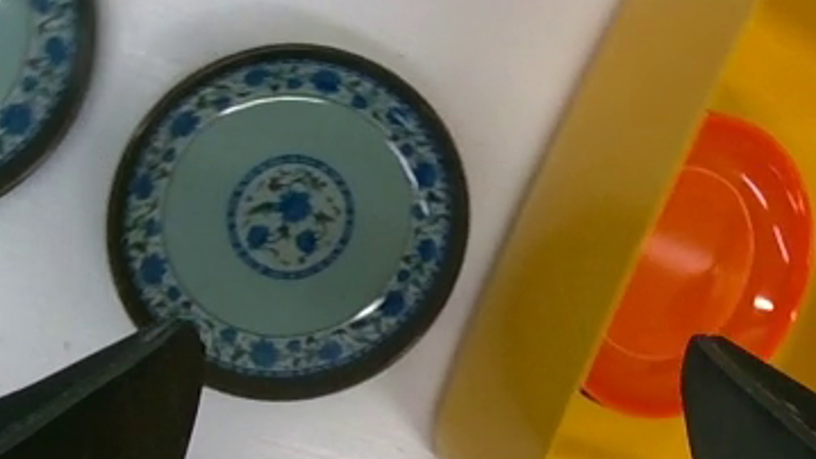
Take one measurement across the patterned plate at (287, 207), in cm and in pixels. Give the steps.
True size ≈ 14.8 cm
Opposite edges: (157, 105), (422, 330)
Size in pixels = √((422 − 157)² + (330 − 105)²) = 348 px
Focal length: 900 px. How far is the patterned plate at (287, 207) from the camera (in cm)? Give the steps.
Distance = focal length × true size / size in pixels = 900 × 14.8 / 348 = 38.3 cm
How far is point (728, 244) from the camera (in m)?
0.446
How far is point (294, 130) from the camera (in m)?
0.370
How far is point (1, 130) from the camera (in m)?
0.326
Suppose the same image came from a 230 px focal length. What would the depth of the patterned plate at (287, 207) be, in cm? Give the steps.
Distance = focal length × true size / size in pixels = 230 × 14.8 / 348 = 9.8 cm
